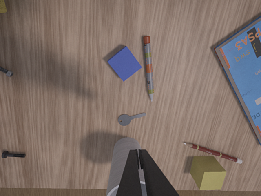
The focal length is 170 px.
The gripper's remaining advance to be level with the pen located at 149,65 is 9.7cm.
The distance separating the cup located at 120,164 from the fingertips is 8.1cm.
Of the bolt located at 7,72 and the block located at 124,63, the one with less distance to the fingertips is the block.
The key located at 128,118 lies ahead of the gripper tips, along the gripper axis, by 12.2cm.
